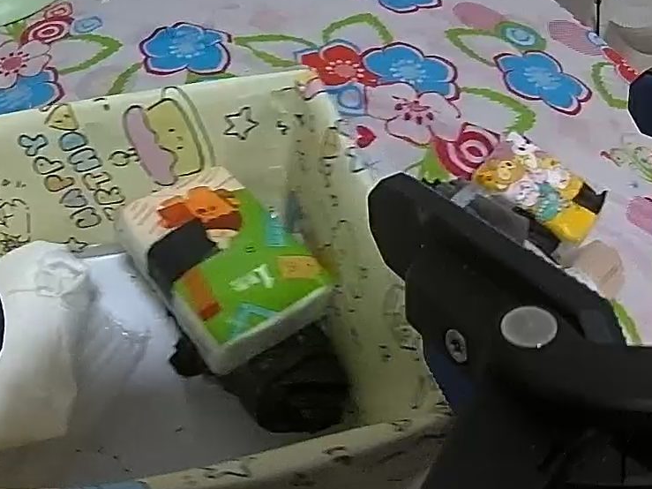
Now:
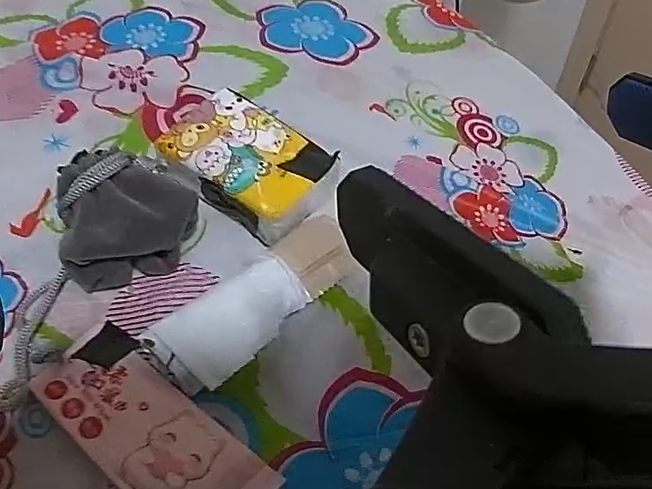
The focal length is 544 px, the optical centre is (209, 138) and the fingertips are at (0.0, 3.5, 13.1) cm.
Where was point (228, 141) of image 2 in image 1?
[531, 177]
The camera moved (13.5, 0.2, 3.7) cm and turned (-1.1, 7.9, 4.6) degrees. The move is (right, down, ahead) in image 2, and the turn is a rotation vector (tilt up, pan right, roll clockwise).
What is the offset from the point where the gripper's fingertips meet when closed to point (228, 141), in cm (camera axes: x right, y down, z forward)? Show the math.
In image 1: (531, 177)
Lens distortion: too large to triangulate
Estimated depth ≈ 25.1 cm
Right of the camera = (x - centre x) × depth / focal length = (228 - 209) × 25.1 / 544 = 0.9 cm
Down from the camera = (y - centre y) × depth / focal length = (141 - 138) × 25.1 / 544 = 0.1 cm
From the fingertips = (right, down, depth) - fingertips = (0.9, 0.1, 25.1) - (0.0, 3.5, 13.1) = (0.9, -3.4, 12.0) cm
Would closing now pinch that exact spot? no
